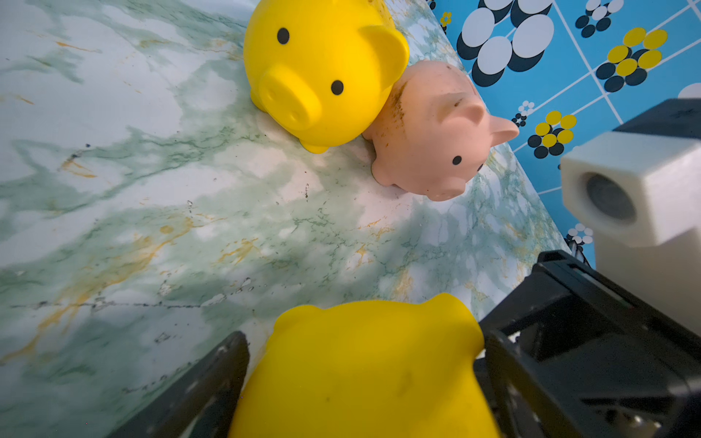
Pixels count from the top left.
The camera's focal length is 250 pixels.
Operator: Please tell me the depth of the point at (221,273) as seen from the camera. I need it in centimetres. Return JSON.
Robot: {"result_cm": 13.6}
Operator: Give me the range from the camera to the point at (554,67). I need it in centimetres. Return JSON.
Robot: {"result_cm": 53.1}
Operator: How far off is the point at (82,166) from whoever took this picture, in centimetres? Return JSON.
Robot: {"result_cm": 11.8}
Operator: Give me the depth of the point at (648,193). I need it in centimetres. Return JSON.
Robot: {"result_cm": 7.7}
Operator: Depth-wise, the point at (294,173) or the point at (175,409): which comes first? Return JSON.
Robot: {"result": "point at (175,409)"}
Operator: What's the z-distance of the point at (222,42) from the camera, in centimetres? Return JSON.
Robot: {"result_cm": 19.5}
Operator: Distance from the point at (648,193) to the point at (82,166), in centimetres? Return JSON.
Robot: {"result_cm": 22.9}
